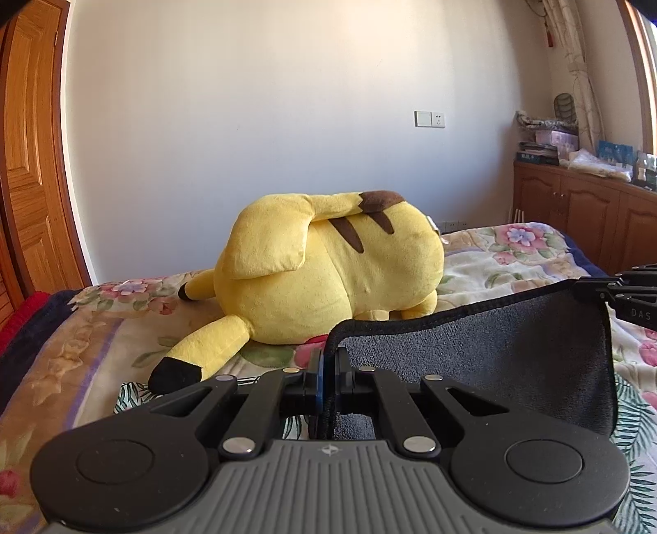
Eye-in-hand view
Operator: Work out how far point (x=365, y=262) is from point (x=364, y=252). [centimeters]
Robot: about 1.6 centimeters
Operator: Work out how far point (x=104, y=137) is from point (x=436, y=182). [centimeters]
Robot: about 175.1 centimeters
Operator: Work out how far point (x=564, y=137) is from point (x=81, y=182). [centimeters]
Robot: about 260.5 centimeters
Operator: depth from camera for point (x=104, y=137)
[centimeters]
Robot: about 108.4 centimeters
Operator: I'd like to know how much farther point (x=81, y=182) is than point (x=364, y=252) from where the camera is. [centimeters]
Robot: about 66.8 centimeters
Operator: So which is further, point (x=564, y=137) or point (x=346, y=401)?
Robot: point (x=564, y=137)
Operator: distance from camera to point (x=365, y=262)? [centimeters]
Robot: about 47.2 centimeters
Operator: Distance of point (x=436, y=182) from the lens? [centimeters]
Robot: about 149.1 centimeters
